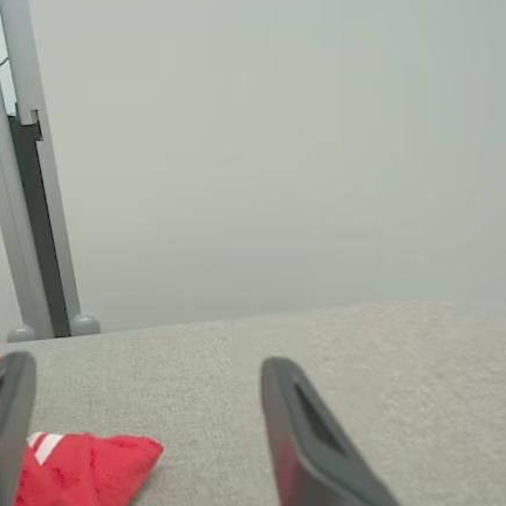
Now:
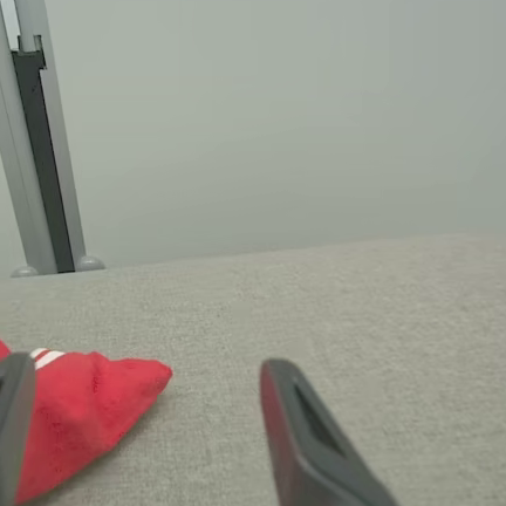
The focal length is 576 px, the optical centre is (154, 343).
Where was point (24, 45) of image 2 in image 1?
[21, 114]
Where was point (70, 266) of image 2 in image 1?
[66, 331]
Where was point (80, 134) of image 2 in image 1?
[75, 202]
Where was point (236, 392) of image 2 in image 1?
[223, 463]
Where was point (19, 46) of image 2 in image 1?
[16, 114]
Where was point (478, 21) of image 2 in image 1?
[448, 94]
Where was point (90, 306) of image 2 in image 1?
[84, 374]
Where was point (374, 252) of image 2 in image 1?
[355, 318]
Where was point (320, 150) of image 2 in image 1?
[304, 214]
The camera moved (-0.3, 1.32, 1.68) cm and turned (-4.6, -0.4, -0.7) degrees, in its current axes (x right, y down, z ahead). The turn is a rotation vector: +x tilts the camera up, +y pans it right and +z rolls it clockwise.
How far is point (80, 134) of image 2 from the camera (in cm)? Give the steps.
Match in image 1: (75, 202)
Lens distortion: small
Corrected for the turn = (75, 202) rotated by (4.6, 0.4, 0.7) degrees = (79, 151)
Parallax in y = 151 - 134 = 17 px
Pixels from centre = 151 - 343 = -192 px
Depth = (focal length × move down - pixels from centre × move ahead) / parallax = (576 × 1.32 - (-192) × 1.68) / 17 = (760.32 - (-322.56)) / 17 = 1082.88 / 17 = 63.7 cm
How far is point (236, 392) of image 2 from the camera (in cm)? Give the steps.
Match in image 1: (223, 463)
Lens distortion: small
Corrected for the turn = (223, 463) rotated by (4.6, 0.4, 0.7) degrees = (225, 416)
Parallax in y = 416 - 392 = 24 px
Pixels from centre = 416 - 343 = 73 px
Depth = (focal length × move down - pixels from centre × move ahead) / parallax = (576 × 1.32 - 73 × 1.68) / 24 = (760.32 - 122.64) / 24 = 637.68 / 24 = 26.6 cm
